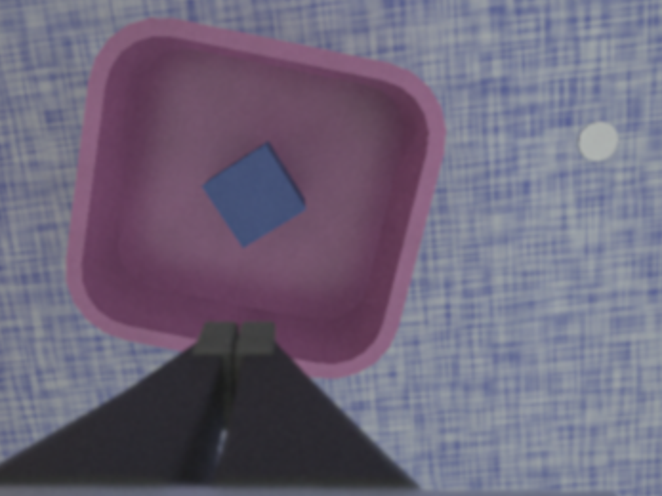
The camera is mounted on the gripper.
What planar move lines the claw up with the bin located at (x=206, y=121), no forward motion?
left 0.033 metres, then up 0.050 metres
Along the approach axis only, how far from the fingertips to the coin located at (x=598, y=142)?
0.197 metres
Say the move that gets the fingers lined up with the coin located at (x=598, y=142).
right 0.178 metres, then up 0.039 metres
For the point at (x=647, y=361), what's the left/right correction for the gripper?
right 0.222 metres
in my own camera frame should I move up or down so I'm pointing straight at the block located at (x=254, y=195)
up
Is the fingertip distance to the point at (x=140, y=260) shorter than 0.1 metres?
no
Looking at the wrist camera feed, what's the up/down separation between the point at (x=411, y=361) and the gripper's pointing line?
down 0.090 metres
